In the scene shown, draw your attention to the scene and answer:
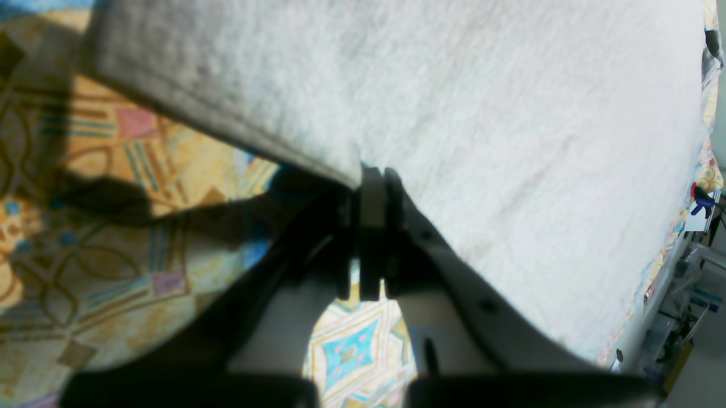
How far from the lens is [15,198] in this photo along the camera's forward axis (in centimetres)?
6.3

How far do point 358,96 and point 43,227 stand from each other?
0.087 meters

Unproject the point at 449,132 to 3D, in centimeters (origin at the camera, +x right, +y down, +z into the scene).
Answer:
(3.5, -3.2, 13.4)

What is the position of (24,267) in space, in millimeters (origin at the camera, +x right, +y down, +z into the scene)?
(-77, 14, 67)

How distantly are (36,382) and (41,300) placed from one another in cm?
2.3

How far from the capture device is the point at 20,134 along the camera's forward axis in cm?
6.1

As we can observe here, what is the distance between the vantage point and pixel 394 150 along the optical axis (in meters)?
0.118

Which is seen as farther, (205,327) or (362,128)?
(362,128)

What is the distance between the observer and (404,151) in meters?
0.121

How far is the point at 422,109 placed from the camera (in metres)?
0.120

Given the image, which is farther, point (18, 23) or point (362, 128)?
point (362, 128)

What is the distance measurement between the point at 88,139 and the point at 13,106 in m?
0.013

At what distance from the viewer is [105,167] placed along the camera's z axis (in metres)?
0.070

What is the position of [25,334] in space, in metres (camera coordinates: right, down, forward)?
(-0.082, 0.030, 0.071)

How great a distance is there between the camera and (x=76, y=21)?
6.1 cm

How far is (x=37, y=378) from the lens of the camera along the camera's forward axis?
0.245 feet

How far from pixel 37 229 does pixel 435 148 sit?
0.124 m

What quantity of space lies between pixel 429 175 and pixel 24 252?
0.125m

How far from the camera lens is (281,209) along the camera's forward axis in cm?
9.4
